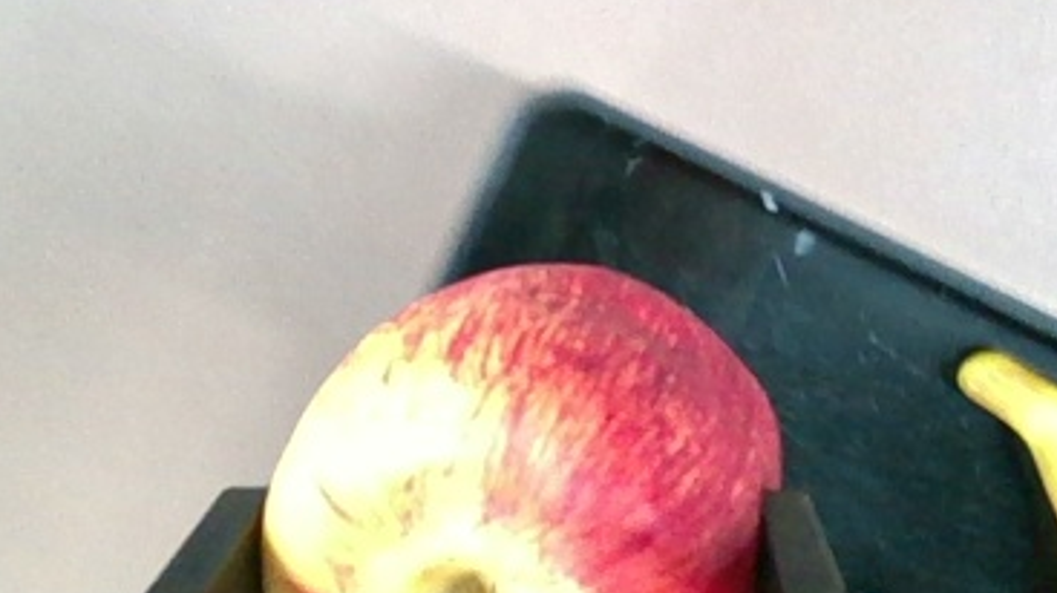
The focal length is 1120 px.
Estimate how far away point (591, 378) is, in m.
0.142
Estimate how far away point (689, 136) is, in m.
0.364
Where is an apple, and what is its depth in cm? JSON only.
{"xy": [519, 487], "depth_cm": 13.4}
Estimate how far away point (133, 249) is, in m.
0.395
